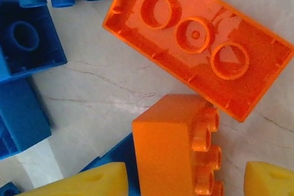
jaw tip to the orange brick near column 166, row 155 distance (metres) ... 0.012
